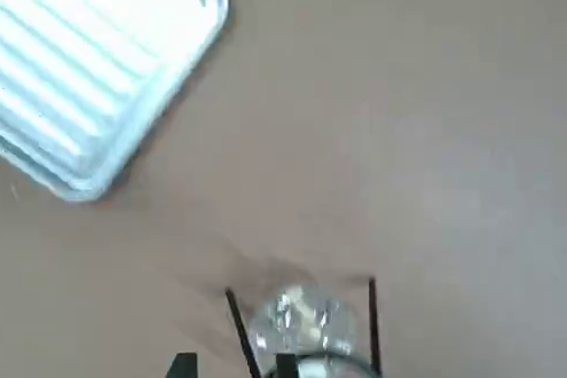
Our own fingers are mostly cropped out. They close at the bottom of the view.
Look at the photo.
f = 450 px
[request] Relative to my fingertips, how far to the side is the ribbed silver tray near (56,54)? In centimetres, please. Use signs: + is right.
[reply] -14.3
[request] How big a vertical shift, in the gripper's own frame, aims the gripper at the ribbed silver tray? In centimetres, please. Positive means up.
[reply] 15.8
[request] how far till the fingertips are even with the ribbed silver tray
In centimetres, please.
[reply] 18.3
